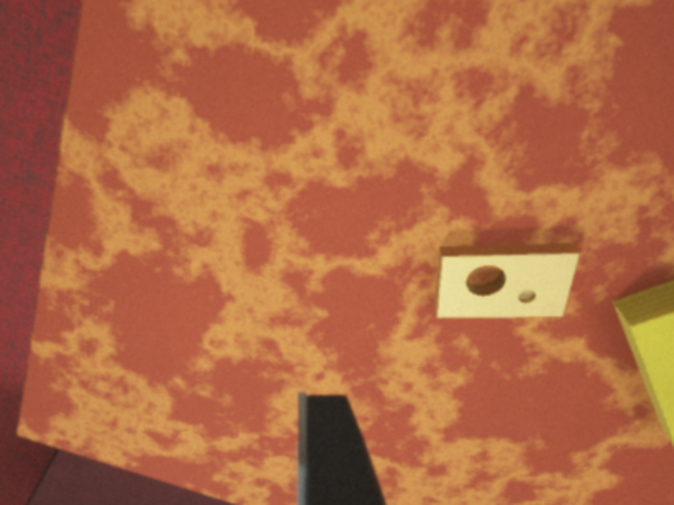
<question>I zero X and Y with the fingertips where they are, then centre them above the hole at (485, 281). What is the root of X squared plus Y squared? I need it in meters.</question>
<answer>0.144m</answer>
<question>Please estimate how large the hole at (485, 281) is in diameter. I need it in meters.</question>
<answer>0.021m</answer>
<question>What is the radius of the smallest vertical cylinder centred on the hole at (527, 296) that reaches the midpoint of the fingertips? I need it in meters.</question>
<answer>0.169m</answer>
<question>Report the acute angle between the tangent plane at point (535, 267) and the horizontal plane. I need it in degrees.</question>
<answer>0 deg</answer>
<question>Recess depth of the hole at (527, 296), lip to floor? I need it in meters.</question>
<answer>0.004m</answer>
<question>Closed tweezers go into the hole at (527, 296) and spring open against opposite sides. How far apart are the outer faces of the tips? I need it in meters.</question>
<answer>0.009m</answer>
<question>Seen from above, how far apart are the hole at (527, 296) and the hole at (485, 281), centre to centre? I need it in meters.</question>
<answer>0.026m</answer>
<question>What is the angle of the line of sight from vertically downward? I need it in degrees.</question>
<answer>33 deg</answer>
